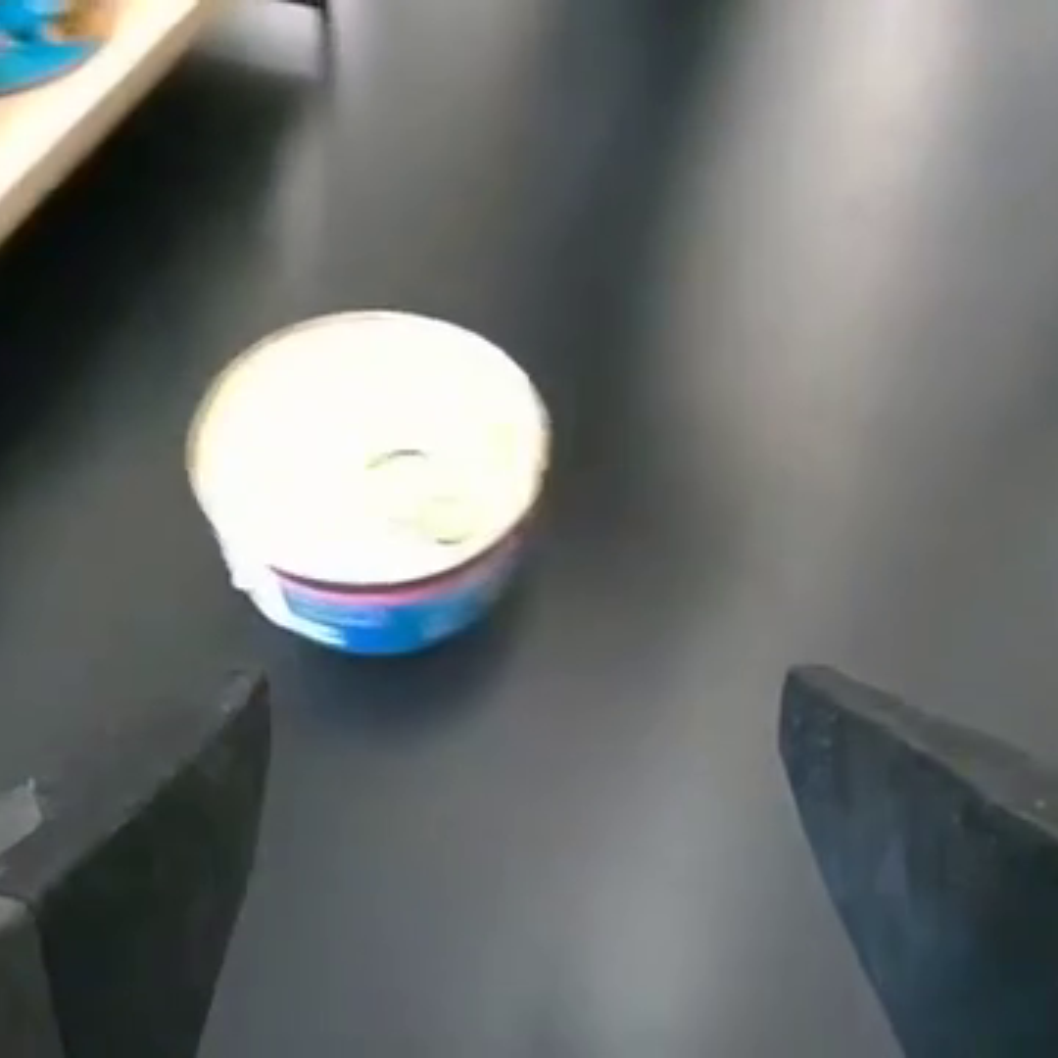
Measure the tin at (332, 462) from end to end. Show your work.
True size ≈ 8.8 cm
Edge pixels: (198, 412), (522, 535)
Size in the image = √((522 − 198)² + (535 − 412)²) = 347 px
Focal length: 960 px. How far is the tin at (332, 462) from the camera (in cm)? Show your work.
Depth = focal length × true size ÷ size in the image = 960 × 8.8 ÷ 347 = 24.3 cm
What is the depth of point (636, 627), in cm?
26.2
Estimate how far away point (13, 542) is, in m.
0.277
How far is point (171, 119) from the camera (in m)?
0.385
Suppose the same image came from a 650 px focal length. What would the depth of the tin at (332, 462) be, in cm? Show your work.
Depth = focal length × true size ÷ size in the image = 650 × 8.8 ÷ 347 = 16.5 cm
